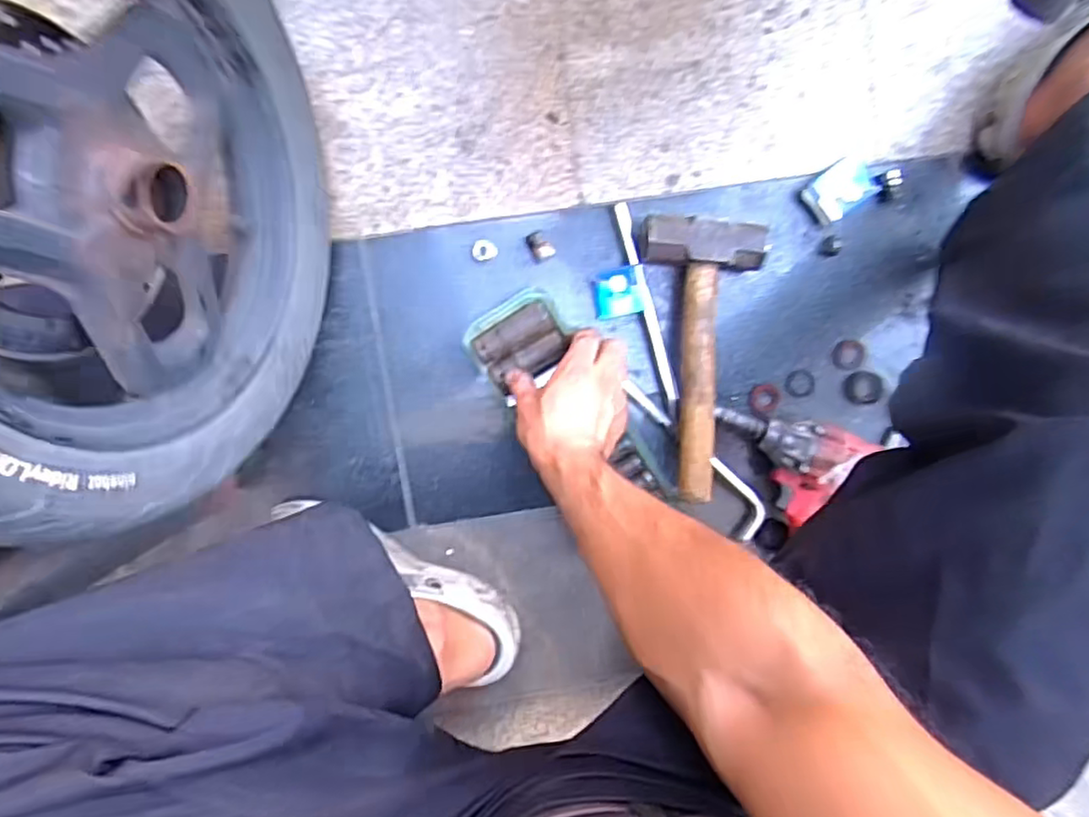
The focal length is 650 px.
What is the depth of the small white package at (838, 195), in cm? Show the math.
Edges: (806, 209), (867, 164)
Physical size: about 7.4 cm
Size in the image = sqrt((867 - 806)^2 + (209 - 164)^2) = 76 px
Distance from the camera = focal length * physical size / size in the image = 650 * 7.4 / 76 = 63.3 cm
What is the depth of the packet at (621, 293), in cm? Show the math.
Edges: (611, 270), (621, 317)
Physical size: about 4.8 cm
Size in the image = sqrt((621 - 611)^2 + (317 - 270)^2) = 48 px
Distance from the camera = focal length * physical size / size in the image = 650 * 4.8 / 48 = 65.0 cm
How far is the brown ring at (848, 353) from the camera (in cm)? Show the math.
Edges: (831, 355), (866, 355)
Physical size: about 3.7 cm
Size in the image = 866 - 831 = 35 px
Distance from the camera = focal length * physical size / size in the image = 650 * 3.7 / 35 = 68.7 cm
